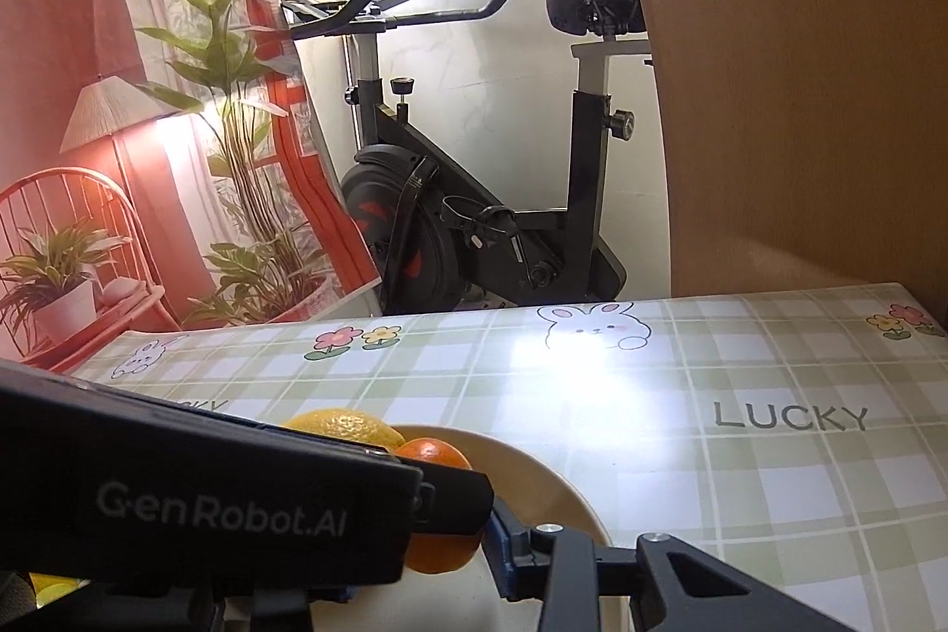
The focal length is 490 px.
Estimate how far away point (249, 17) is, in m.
0.811
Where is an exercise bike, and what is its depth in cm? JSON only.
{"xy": [443, 239], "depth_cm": 108.5}
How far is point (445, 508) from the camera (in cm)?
10.7
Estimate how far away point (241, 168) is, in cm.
97.4
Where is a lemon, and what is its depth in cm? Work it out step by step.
Pixel: (337, 423)
Opposite edges: (300, 415), (402, 436)
Span in pixels = √((402 - 300)² + (436 - 415)²) = 104 px
True span ≈ 4.2 cm
Distance from the camera = focal length · true span / span in pixels = 490 · 4.2 / 104 = 19.8 cm
